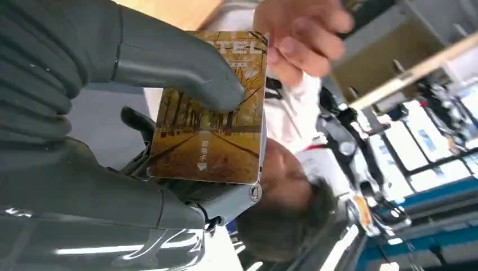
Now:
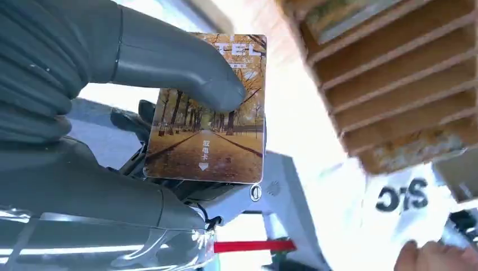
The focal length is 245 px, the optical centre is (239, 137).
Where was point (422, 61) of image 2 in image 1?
out of view
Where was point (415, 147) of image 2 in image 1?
out of view
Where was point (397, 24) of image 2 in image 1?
out of view
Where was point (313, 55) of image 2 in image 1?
out of view
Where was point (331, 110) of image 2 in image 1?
out of view
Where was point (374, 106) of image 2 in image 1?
out of view
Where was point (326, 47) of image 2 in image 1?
out of view
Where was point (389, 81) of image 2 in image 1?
out of view
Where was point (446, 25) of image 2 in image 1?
out of view
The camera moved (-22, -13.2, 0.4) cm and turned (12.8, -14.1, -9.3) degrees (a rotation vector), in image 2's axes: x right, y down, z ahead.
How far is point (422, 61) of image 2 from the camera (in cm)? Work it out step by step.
Match in image 1: out of view, so can't triangulate
Depth by eye ~ 17.5 cm
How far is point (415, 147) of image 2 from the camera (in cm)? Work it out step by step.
Match in image 1: out of view, so can't triangulate
Depth by eye ~ 19.1 cm
